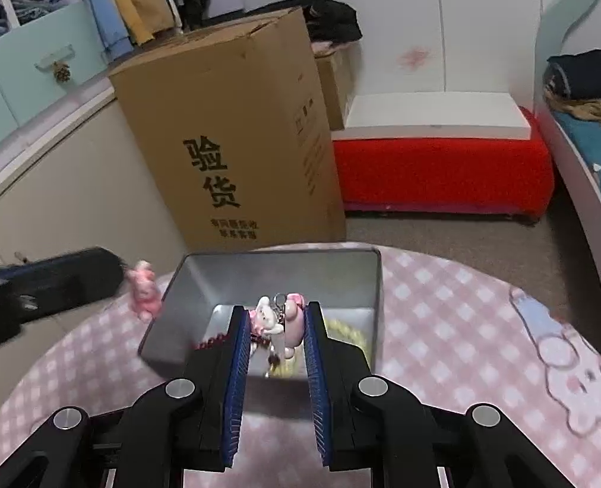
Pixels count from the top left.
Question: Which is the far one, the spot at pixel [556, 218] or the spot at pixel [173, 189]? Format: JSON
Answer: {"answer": "spot at pixel [556, 218]"}

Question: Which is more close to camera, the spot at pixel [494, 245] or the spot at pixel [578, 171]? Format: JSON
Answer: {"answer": "spot at pixel [578, 171]"}

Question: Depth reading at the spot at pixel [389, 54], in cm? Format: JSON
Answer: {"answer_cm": 124.6}

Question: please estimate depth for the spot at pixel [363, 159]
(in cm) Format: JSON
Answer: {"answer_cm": 118.4}

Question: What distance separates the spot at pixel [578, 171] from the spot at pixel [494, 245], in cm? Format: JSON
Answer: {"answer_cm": 42.7}

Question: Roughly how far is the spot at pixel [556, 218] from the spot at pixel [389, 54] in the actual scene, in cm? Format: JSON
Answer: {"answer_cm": 91.1}

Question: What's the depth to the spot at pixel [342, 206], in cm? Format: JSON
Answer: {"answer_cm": 129.2}

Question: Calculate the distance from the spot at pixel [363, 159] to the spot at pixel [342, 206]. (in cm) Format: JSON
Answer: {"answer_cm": 19.3}

